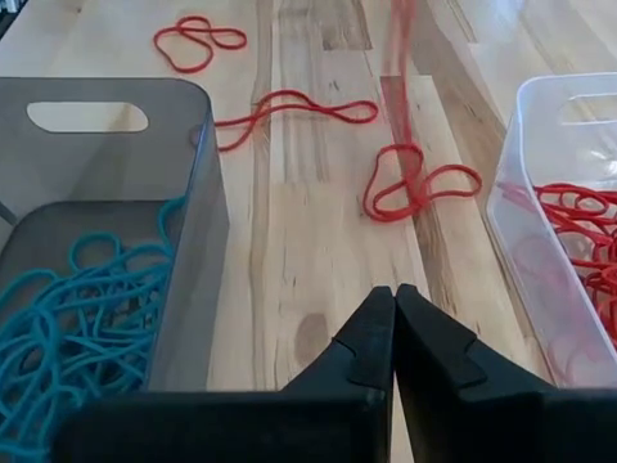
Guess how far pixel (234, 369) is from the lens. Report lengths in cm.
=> roughly 20.5 cm
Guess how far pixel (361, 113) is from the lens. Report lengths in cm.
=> roughly 31.3 cm
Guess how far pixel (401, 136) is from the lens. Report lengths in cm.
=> roughly 29.7 cm
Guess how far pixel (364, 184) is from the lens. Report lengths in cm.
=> roughly 27.2 cm
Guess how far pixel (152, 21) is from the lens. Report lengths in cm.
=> roughly 39.8 cm
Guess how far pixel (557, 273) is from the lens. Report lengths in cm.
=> roughly 17.4 cm
